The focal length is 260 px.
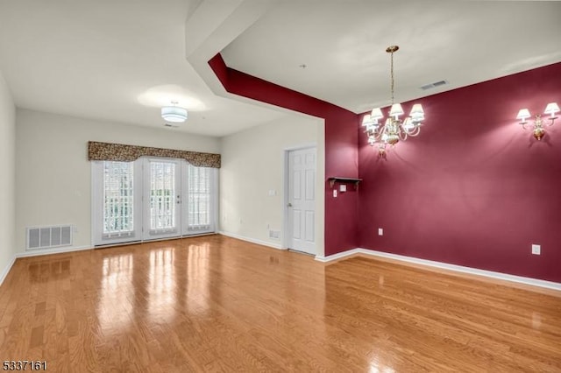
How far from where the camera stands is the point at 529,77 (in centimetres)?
357

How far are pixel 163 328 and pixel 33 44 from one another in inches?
127

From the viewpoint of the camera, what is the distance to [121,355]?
6.71ft

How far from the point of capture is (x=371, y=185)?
209 inches

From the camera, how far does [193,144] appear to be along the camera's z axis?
23.5ft

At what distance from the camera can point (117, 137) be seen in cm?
605

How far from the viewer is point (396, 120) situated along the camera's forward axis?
3.17 m

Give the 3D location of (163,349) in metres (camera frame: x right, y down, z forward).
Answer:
(-0.94, 1.31, 2.12)

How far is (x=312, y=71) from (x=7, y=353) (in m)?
4.13

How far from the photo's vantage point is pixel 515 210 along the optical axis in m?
3.69

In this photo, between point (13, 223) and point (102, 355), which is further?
point (13, 223)

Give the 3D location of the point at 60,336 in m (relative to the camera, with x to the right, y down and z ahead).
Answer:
(-1.91, 1.30, 2.29)

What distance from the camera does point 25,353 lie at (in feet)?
6.75

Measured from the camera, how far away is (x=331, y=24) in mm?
2555

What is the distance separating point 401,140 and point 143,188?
5800 millimetres

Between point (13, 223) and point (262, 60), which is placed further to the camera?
point (13, 223)

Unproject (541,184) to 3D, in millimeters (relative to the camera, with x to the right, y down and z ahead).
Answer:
(3454, -29, 3498)

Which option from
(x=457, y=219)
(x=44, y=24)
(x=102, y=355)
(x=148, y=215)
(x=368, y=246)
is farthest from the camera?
(x=148, y=215)

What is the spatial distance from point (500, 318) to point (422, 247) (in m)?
1.96

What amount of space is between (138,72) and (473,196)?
5137 millimetres

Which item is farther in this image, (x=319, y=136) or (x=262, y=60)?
(x=319, y=136)

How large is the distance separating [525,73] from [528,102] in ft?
1.31

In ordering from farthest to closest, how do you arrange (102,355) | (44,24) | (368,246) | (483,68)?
(368,246) → (483,68) → (44,24) → (102,355)
